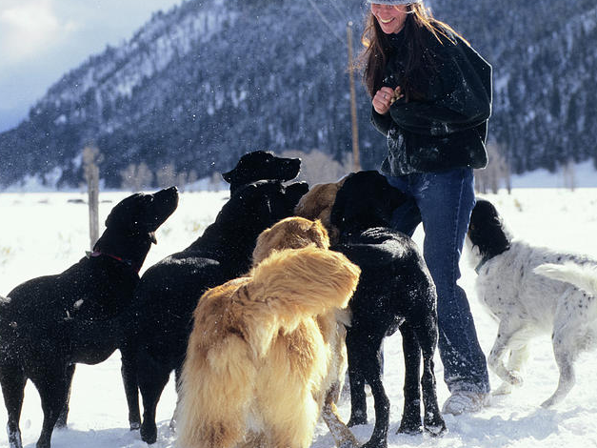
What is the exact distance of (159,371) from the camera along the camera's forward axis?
301cm

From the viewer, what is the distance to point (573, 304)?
3.63 metres

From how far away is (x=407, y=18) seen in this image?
3437 millimetres

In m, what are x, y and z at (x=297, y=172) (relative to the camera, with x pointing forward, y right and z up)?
(3.81, -0.01, 0.31)

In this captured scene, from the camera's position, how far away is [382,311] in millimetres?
2949

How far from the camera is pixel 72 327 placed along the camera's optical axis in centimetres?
291

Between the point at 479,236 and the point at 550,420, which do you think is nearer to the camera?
the point at 550,420

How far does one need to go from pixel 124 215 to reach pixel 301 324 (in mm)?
1409

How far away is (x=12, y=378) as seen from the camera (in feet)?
9.19

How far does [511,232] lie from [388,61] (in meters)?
1.45

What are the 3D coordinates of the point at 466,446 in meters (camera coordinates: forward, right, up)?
(2.90, 0.76, -1.00)

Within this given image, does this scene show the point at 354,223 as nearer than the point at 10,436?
No

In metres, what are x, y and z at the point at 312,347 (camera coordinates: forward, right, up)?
(2.41, 0.05, -0.46)

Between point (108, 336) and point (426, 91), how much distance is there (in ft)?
6.75

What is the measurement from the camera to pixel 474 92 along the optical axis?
337 cm

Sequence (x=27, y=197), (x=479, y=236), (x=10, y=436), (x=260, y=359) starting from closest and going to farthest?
(x=260, y=359) → (x=10, y=436) → (x=479, y=236) → (x=27, y=197)

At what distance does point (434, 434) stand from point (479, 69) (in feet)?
6.32

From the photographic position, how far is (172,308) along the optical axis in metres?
2.97

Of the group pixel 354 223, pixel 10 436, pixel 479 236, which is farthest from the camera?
pixel 479 236

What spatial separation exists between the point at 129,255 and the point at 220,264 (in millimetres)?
494

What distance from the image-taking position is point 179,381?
2654 mm

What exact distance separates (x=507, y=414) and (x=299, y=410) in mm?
1612

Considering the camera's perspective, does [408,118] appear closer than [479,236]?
Yes
